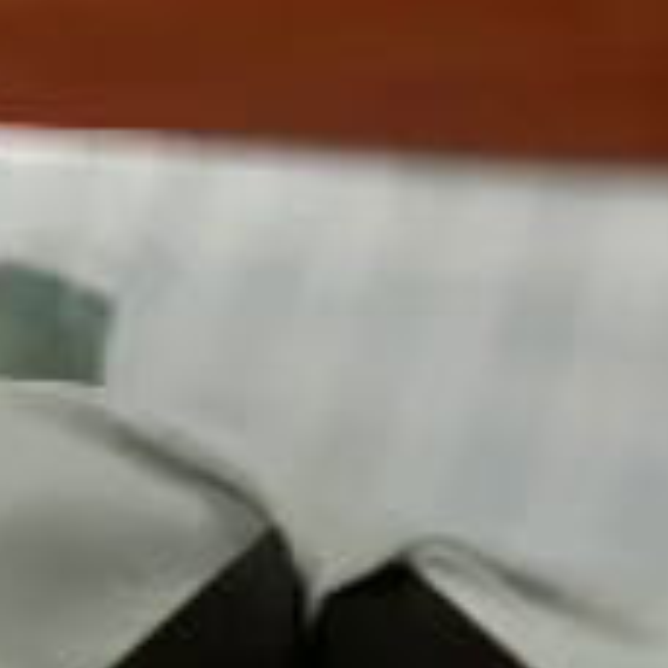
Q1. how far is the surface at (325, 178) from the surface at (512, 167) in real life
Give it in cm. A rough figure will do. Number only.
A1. 11

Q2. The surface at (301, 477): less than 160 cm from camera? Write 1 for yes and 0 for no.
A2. 1

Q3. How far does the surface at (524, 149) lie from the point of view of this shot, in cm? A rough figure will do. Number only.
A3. 69

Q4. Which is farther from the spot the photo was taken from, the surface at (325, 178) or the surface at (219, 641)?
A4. surface at (325, 178)

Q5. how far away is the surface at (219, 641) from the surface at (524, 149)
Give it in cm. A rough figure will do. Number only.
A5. 57

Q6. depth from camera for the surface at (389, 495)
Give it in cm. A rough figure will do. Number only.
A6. 65

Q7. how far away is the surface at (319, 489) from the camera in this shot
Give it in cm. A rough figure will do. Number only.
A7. 66

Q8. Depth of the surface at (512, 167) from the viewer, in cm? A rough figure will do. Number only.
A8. 69

